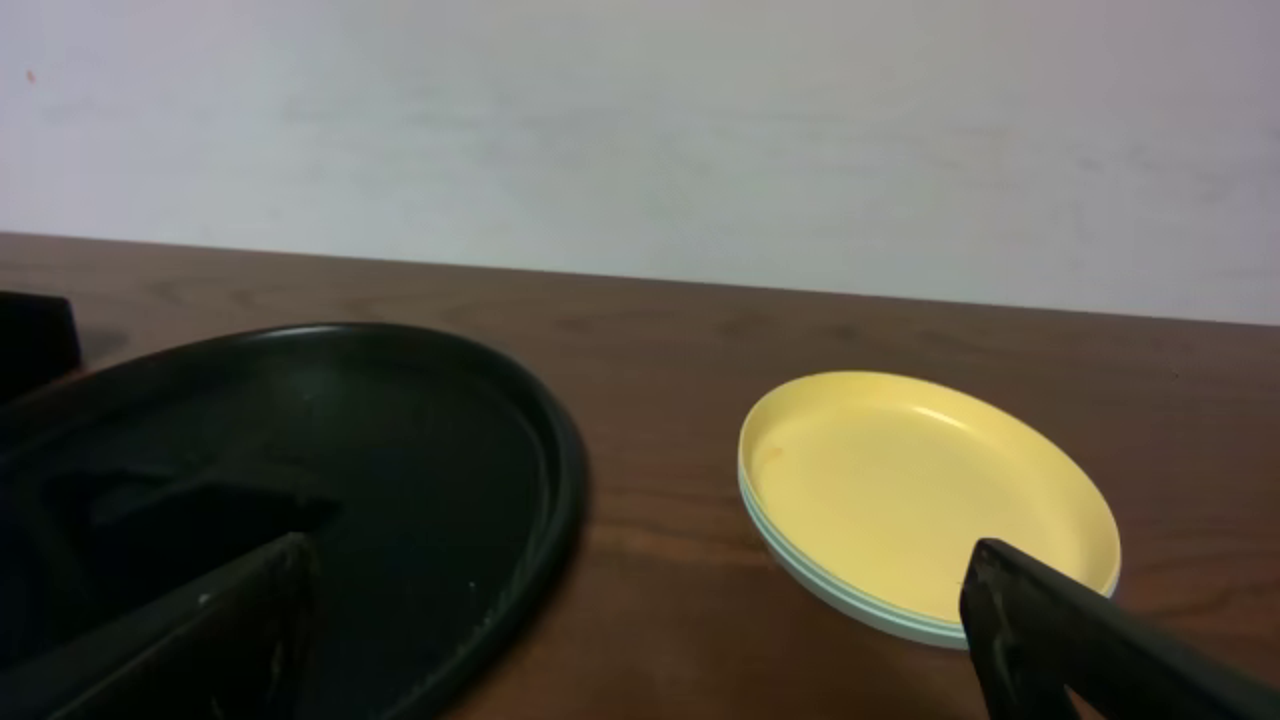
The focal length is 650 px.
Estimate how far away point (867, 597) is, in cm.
27.8
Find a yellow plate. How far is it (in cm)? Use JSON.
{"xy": [891, 469], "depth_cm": 36.6}
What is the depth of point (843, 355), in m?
0.488
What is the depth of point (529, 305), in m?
0.561
